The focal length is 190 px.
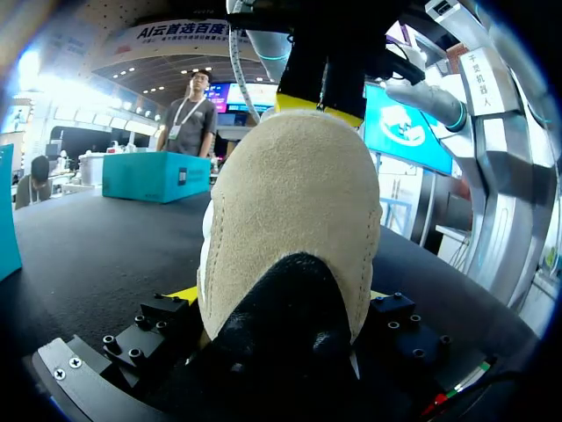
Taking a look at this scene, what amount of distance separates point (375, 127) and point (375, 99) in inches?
11.37

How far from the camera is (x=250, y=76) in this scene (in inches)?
232.72

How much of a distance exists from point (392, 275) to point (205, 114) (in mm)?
1582

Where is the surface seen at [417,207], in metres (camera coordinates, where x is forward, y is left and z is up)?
(1.600, -1.488, 0.088)

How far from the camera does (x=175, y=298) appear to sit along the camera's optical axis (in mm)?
70

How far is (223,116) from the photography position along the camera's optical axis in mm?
6634

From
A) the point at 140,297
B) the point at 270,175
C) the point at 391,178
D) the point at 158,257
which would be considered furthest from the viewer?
the point at 391,178

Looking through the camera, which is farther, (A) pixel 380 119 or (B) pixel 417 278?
(A) pixel 380 119

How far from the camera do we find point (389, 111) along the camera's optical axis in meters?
1.263

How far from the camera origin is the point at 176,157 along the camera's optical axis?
45.3 centimetres

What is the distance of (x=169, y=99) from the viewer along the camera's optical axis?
527.1cm

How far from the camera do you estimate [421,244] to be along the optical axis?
1531mm

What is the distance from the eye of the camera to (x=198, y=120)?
124.3 cm

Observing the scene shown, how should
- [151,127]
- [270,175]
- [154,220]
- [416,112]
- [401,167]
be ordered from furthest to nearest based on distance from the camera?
[151,127]
[401,167]
[416,112]
[154,220]
[270,175]

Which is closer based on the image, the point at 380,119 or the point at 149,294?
the point at 149,294

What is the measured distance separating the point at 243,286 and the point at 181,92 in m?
8.075

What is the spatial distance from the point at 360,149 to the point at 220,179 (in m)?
0.052

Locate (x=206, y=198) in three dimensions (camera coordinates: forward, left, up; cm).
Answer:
(58.9, 24.3, 5.7)

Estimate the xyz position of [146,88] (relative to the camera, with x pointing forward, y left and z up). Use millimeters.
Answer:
(4392, 5028, 4787)

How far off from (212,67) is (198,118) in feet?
20.546

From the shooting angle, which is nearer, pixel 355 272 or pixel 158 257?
pixel 355 272

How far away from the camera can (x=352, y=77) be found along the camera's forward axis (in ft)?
0.240

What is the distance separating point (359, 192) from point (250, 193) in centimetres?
3.7
